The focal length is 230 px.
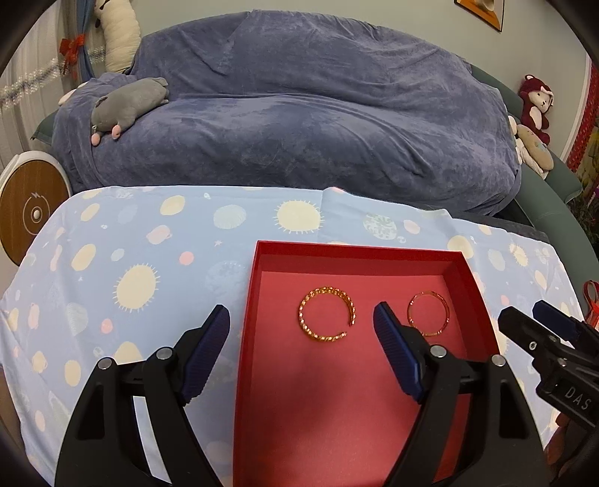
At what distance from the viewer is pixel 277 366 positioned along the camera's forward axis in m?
0.184

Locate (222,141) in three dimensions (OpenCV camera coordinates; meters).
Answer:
(-0.249, -0.328, 0.661)

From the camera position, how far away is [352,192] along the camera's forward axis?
0.795 m

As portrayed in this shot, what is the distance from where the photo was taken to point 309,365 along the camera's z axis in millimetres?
187

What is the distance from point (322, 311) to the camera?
223 mm

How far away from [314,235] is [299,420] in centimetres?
21.6

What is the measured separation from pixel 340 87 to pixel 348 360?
1066mm

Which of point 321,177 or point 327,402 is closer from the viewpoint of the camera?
point 327,402

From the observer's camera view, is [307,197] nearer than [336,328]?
No

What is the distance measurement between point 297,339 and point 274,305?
42 mm

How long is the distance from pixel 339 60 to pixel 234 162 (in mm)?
726

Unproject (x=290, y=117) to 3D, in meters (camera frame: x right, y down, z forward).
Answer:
(-0.033, -0.428, 0.699)

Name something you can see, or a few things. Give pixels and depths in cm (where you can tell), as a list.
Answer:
- thin round bangle (428,313)
- red shallow box (258,299)
- blue-grey throw (300,112): 72.3 cm
- open chain-link cuff (327,313)

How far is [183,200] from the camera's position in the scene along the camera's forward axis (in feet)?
1.060

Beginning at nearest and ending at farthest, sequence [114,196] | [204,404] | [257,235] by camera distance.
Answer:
[204,404] → [257,235] → [114,196]

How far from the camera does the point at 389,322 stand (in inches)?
3.79

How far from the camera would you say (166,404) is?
4.7 cm

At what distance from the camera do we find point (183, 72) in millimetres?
865
